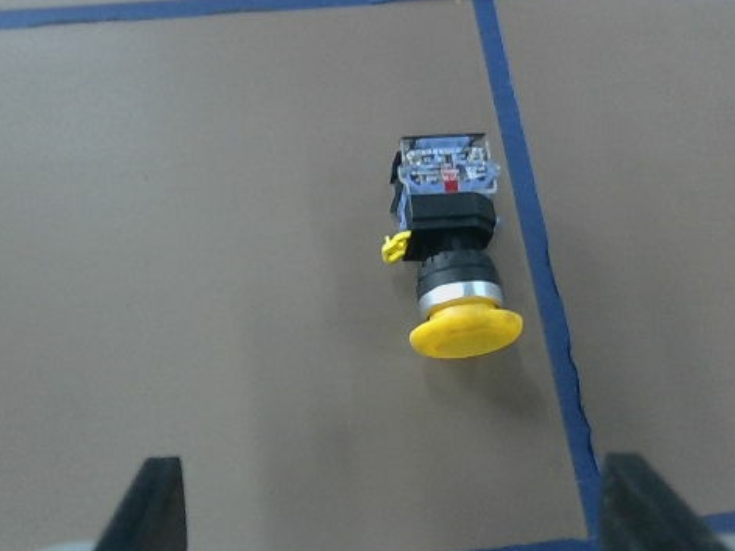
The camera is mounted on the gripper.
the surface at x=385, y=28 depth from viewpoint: 328mm
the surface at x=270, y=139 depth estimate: 295mm
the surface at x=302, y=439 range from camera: 247mm
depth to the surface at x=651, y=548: 121mm
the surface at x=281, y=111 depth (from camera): 302mm
